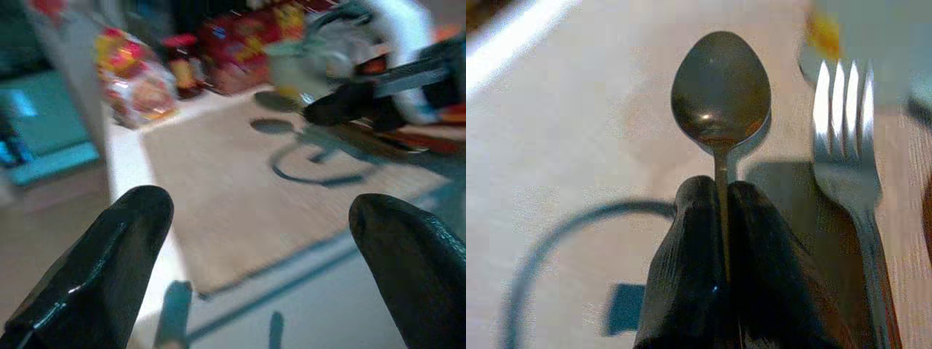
How far is the silver metal fork near (844, 145) from where the picture was taken? No need to be exact.
=> 13 cm
Let me check the distance from the point at (640, 120) to the silver metal fork near (844, 145). No need to be exact.
=> 10 cm
Give me the direct distance from the spoon near (720, 91) to the point at (495, 116). No need to be exact.
=> 15 cm
If I'm looking through this camera, how far away is the spoon near (720, 91)? No need to be exact.
=> 13 cm
Range to the point at (501, 254)? No need to be exact.
=> 12 cm
